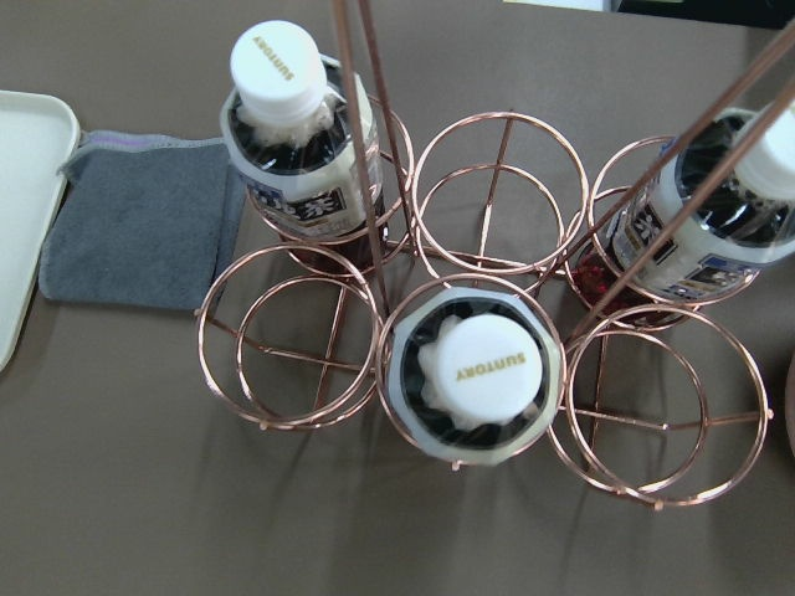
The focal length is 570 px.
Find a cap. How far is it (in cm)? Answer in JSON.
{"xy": [275, 62], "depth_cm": 19.7}
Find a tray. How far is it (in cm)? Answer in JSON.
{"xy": [40, 129], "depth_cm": 43.1}
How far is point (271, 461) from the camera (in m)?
0.37
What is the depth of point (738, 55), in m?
0.42
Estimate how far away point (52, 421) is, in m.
0.38
